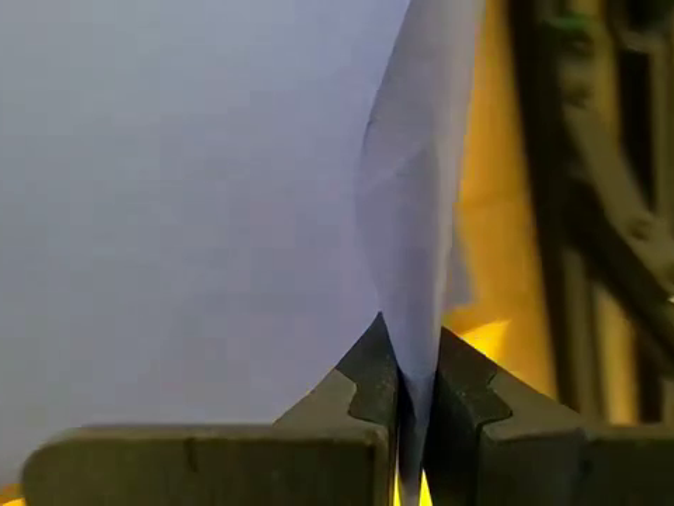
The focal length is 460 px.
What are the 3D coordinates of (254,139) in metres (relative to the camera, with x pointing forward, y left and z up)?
(0.163, 0.029, 0.040)

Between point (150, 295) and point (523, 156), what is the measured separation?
0.162 meters

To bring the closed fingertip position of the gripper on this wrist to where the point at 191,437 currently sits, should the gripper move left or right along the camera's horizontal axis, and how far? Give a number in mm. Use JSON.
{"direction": "left", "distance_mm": 28}

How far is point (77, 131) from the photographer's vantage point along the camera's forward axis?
14.7 centimetres

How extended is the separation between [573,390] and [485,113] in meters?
0.144

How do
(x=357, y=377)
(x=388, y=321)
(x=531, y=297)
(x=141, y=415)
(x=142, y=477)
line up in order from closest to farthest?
(x=142, y=477), (x=357, y=377), (x=388, y=321), (x=141, y=415), (x=531, y=297)

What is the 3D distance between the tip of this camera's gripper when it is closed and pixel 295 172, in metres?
0.085

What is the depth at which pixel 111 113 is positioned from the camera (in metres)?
0.149

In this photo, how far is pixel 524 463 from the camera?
0.046 metres

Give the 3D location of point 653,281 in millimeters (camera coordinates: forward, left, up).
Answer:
(157, -114, -10)

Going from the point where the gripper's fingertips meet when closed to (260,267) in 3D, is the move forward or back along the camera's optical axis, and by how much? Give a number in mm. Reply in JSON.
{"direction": "forward", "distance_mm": 66}

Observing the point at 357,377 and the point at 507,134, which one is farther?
the point at 507,134

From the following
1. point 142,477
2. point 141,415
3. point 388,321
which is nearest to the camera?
point 142,477

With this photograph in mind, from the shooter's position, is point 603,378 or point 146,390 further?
point 603,378

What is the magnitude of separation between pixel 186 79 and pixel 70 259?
0.071 metres

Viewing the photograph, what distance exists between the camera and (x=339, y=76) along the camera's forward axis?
16.6cm

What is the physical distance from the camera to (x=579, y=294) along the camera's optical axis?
7.91 inches

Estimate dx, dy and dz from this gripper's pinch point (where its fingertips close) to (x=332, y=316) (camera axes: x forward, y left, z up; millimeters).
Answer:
(80, 19, -7)

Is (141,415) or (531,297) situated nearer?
(141,415)

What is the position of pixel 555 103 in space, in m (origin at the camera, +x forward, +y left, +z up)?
(0.168, -0.083, 0.057)

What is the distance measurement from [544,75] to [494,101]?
23 millimetres

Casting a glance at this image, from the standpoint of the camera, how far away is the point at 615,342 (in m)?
0.220

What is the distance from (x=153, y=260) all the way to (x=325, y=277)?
0.063 metres

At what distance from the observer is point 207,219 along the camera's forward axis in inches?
6.48

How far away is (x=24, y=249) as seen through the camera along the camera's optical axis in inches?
5.94

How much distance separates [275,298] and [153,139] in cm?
7.1

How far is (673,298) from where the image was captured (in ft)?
0.511
